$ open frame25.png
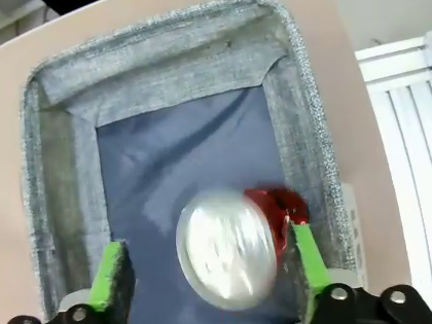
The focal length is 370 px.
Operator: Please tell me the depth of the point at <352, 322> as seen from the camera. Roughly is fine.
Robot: roughly 9 cm
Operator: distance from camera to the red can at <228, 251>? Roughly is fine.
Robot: roughly 19 cm
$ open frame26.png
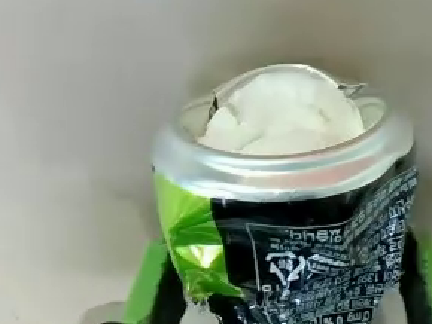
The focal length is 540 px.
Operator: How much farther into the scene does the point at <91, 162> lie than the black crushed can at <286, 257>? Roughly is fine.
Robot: roughly 5 cm
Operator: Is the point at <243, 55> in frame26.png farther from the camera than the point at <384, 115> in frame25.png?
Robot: no
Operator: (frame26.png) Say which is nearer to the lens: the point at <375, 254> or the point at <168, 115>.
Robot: the point at <375, 254>
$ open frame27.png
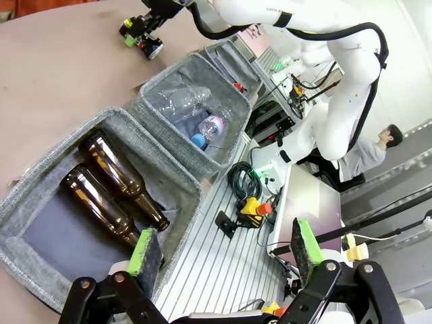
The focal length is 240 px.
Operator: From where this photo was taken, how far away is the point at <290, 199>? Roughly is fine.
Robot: roughly 100 cm
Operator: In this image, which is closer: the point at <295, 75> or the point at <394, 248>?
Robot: the point at <295, 75>
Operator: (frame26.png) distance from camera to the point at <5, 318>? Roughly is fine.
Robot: roughly 18 cm
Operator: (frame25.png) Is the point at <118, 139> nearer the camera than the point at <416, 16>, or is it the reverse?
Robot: the point at <118, 139>
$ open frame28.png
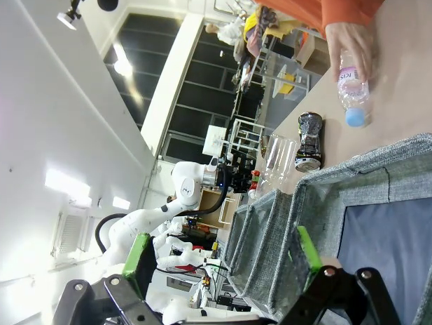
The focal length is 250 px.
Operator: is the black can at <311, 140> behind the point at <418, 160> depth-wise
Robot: yes
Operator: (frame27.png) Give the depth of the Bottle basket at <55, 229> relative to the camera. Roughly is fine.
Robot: roughly 29 cm
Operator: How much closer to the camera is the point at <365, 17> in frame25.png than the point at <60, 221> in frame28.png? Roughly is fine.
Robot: 126 cm
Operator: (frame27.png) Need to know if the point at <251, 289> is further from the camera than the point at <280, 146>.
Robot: no
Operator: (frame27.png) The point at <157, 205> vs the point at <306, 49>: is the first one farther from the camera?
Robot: no
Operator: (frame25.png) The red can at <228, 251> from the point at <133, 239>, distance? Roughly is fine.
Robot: roughly 15 cm
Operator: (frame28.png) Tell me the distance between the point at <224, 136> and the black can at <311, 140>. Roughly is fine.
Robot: roughly 468 cm
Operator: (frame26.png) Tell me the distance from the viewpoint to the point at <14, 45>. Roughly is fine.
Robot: roughly 14 cm
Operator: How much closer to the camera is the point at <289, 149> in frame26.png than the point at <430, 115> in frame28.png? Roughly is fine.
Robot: 11 cm
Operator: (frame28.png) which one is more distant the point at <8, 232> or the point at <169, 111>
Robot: the point at <169, 111>
